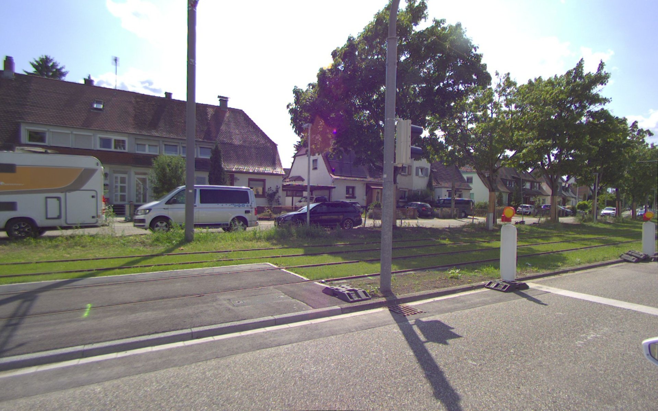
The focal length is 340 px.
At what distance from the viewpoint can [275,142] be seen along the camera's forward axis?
3149 cm

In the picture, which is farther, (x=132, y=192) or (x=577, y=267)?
(x=132, y=192)

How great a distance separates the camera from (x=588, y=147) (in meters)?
30.8

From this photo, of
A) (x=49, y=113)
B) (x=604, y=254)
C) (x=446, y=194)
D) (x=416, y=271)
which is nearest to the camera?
(x=416, y=271)

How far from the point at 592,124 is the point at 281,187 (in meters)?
27.5

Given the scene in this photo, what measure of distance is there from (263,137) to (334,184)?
795 cm

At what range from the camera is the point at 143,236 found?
1123 cm

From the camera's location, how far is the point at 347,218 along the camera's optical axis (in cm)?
1738

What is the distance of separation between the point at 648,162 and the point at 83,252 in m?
62.3

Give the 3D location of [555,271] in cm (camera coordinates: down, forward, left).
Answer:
(147, 816, -542)

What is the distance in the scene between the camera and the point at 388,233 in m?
5.95

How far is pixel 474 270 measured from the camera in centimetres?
792

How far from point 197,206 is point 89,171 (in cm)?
373

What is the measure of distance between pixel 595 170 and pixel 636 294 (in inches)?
1528

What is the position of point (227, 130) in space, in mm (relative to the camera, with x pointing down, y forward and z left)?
(-6568, 29779, 9148)

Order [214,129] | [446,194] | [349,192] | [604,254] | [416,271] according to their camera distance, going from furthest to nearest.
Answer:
[446,194] > [349,192] > [214,129] > [604,254] > [416,271]

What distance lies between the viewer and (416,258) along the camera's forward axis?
957 cm

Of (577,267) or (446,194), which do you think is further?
(446,194)

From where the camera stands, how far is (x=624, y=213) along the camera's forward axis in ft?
146

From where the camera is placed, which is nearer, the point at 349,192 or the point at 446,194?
the point at 349,192

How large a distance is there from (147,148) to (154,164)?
3763 mm

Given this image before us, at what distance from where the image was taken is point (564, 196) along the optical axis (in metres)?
70.6

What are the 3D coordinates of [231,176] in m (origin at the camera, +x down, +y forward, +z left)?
(-2.47, 27.70, 8.24)
